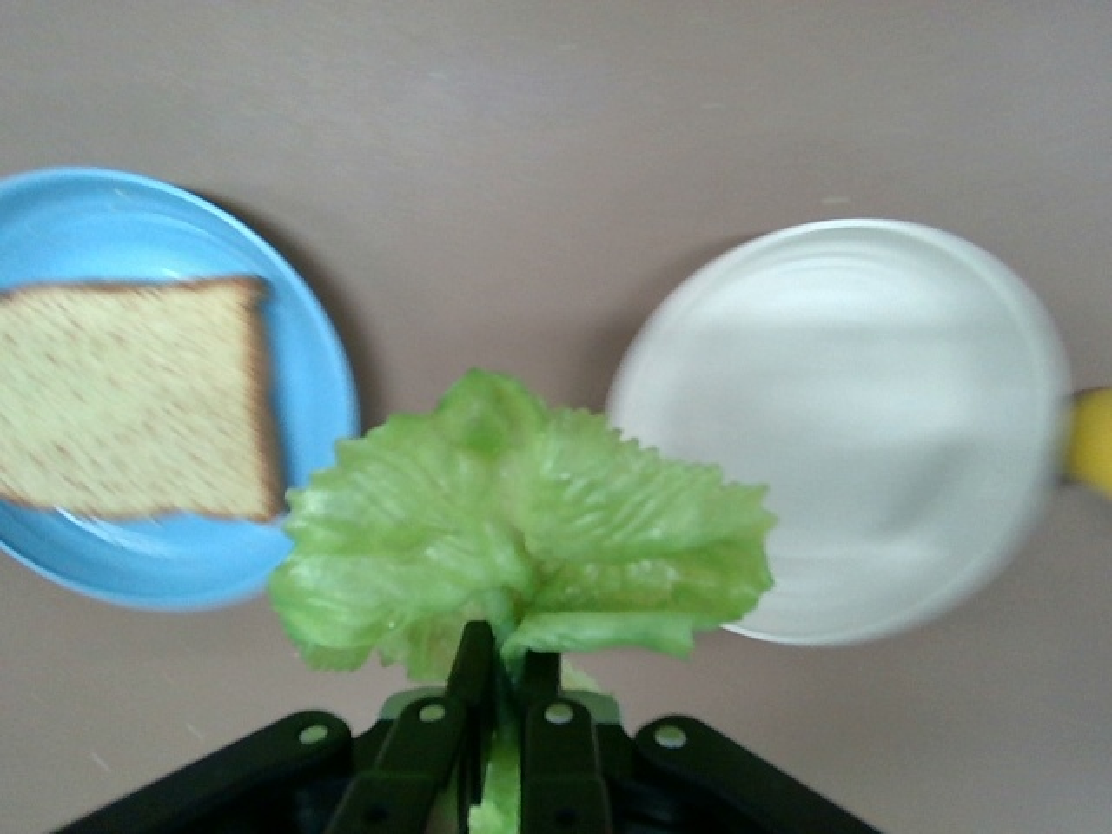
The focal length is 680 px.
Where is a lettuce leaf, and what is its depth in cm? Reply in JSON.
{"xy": [499, 508], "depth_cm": 14.2}
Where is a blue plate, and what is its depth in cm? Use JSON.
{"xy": [75, 225], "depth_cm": 29.4}
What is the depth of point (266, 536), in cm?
33.1
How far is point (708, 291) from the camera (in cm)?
30.3
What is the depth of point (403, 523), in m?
0.144
